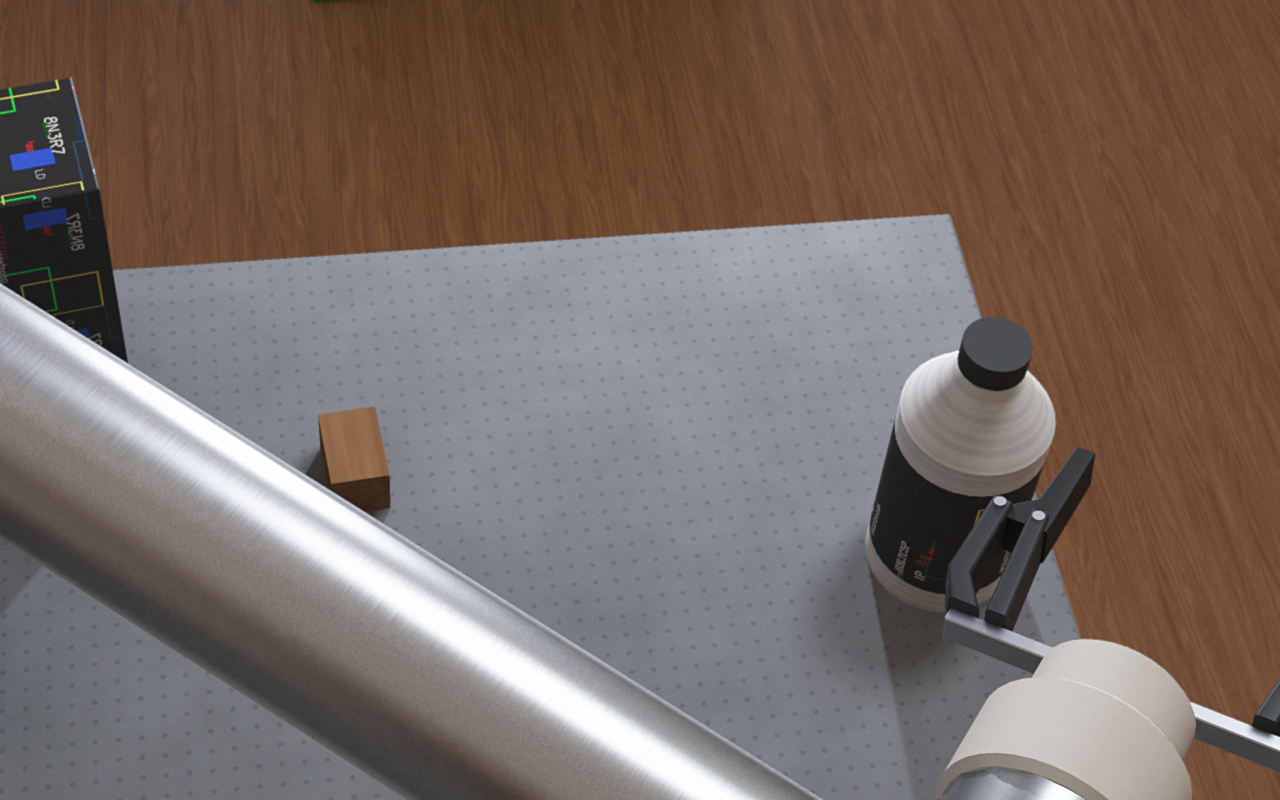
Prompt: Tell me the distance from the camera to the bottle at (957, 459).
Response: Roughly 101.2 cm.

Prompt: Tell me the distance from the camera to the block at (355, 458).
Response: Roughly 109.7 cm.

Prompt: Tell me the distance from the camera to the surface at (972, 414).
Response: Roughly 100.6 cm.

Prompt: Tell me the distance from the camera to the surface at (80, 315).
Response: Roughly 103.9 cm.

